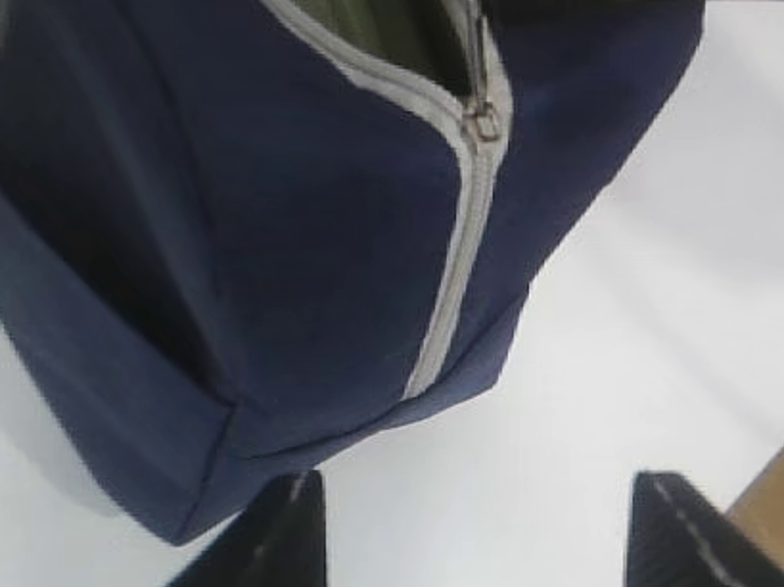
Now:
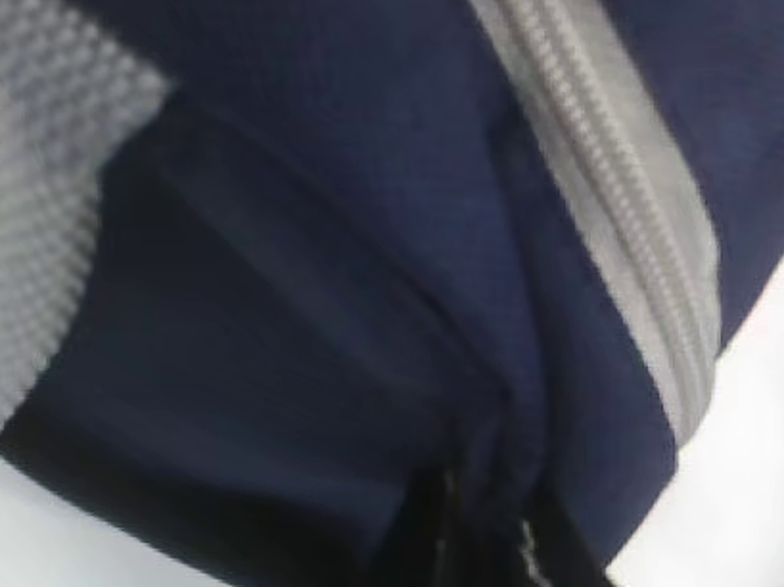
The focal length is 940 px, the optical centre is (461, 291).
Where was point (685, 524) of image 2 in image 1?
[506, 580]
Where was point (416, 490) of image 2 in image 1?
on the gripper
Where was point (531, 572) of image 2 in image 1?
on the gripper
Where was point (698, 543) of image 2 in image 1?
out of view
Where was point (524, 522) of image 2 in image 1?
on the gripper
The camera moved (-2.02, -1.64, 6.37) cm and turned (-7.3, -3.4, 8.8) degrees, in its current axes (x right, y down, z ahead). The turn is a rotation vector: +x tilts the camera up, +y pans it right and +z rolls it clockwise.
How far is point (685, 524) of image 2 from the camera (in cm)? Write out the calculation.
In image 1: (506, 580)
Lens distortion: small
With the camera's turn undone = (506, 580) rotated by (7.3, 3.4, -8.8) degrees = (594, 441)
Shift in x = 594 - 685 = -91 px
Pixels from centre = 594 - 461 = 133 px
Depth = (focal length × move right - pixels from centre × move ahead) / shift = (940 × (-2.02) - 133 × 6.37) / (-91) = (-1898.8 - 847.21) / (-91) = -2746.01 / (-91) = 30.2 cm
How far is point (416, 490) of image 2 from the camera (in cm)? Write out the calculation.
In image 1: it moves with the camera, so can't triangulate
Estimated depth ≈ 10.9 cm
